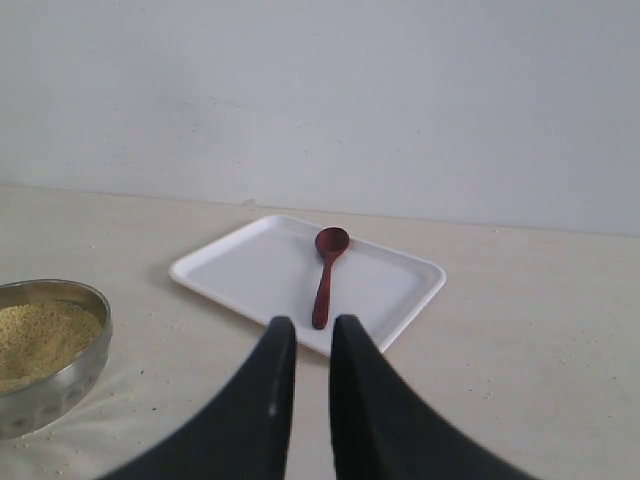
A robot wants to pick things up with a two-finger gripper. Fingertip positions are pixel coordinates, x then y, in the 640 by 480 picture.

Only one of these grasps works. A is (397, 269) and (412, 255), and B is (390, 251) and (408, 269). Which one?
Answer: A

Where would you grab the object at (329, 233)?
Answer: [[311, 282], [339, 284]]

